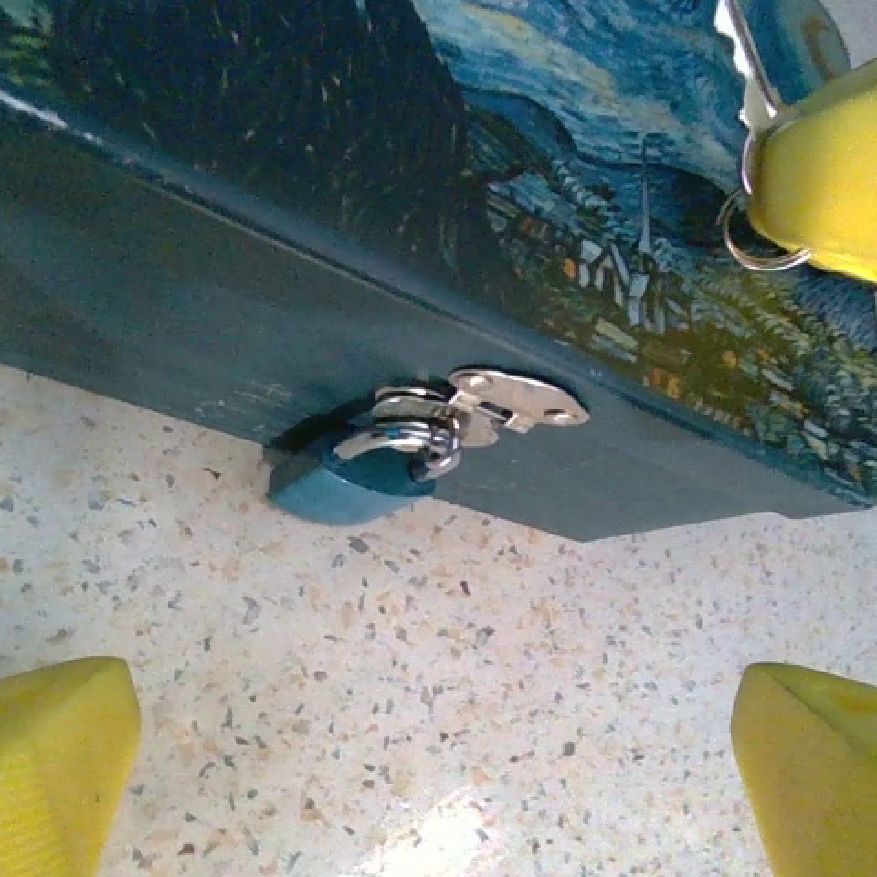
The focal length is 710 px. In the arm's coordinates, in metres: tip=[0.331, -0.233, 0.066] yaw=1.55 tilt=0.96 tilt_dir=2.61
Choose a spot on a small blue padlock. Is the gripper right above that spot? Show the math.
Small blue padlock: at (359, 479)
Where the gripper would land: (273, 690)
Gap right in the image ≈ 0.001 m
Gap up in the image ≈ 0.036 m
Image right, in the arm's axes = (cos(yaw), sin(yaw)) = (cos(1.55), sin(1.55)) = (0.021, 1.000)
Image up, in the arm's axes = (-sin(yaw), cos(yaw)) = (-1.000, 0.021)
Move = gap right × image right + gap up × image up = 0.001 × (0.021, 1.000) + 0.036 × (-1.000, 0.021) = (-0.036, 0.002) m
New position = tip + move = (0.331, -0.233) + (-0.036, 0.002) = (0.295, -0.231) m
Distance to move = √((-0.036)² + 0.002²) = 0.036 m
Lined up (within 0.02 m)? 0.036 ≥ 0.02, so no
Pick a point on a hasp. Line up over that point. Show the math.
Hasp: at (512, 397)
Where the gripper would land: (273, 690)
Gap right in the image ≈ 0.005 m
Gap up in the image ≈ 0.040 m
Image right, in the arm's axes = (cos(yaw), sin(yaw)) = (cos(1.55), sin(1.55)) = (0.021, 1.000)
Image up, in the arm's axes = (-sin(yaw), cos(yaw)) = (-1.000, 0.021)
Move = gap right × image right + gap up × image up = 0.005 × (0.021, 1.000) + 0.040 × (-1.000, 0.021) = (-0.040, 0.006) m
New position = tip + move = (0.331, -0.233) + (-0.040, 0.006) = (0.291, -0.227) m
Distance to move = √((-0.040)² + 0.006²) = 0.040 m
Already lined up (within 0.02 m)? 0.040 ≥ 0.02, so no
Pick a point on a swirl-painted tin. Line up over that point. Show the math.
Swirl-painted tin: at (205, 220)
Where the gripper would land: (273, 690)
Gap right in the image ≈ -0.041 m
Gap up in the image ≈ 0.047 m
Image right, in the arm's axes = (cos(yaw), sin(yaw)) = (cos(1.55), sin(1.55)) = (0.021, 1.000)
Image up, in the arm's axes = (-sin(yaw), cos(yaw)) = (-1.000, 0.021)
Move = gap right × image right + gap up × image up = -0.041 × (0.021, 1.000) + 0.047 × (-1.000, 0.021) = (-0.048, -0.040) m
New position = tip + move = (0.331, -0.233) + (-0.048, -0.040) = (0.283, -0.273) m
Distance to move = √((-0.048)² + (-0.040)²) = 0.062 m
Already lined up (within 0.02 m)? 0.062 ≥ 0.02, so no
